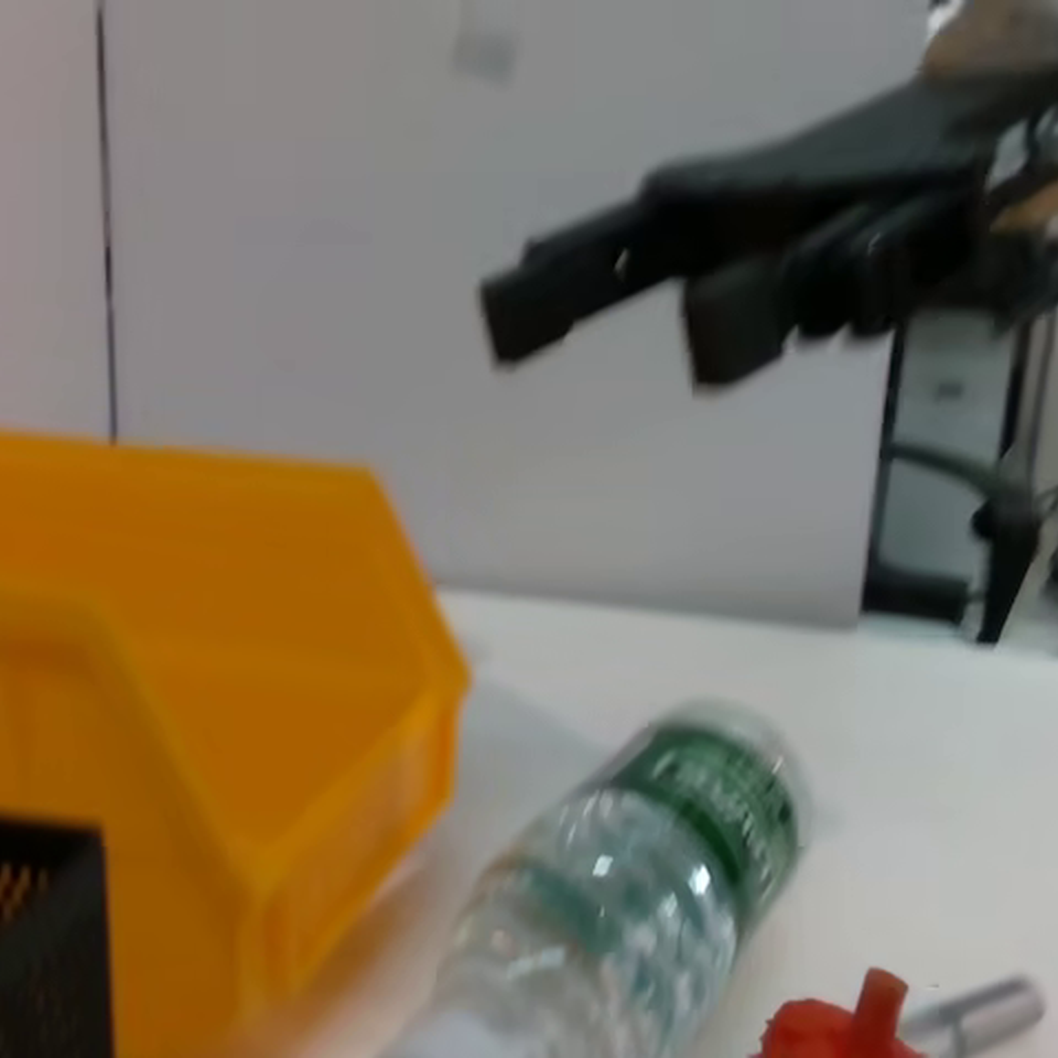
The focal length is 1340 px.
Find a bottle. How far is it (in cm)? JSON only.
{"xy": [600, 935], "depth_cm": 30.1}
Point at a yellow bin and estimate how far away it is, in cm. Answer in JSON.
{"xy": [186, 651], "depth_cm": 42.0}
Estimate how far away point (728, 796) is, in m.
0.352
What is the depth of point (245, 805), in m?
0.419
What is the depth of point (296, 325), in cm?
69.6
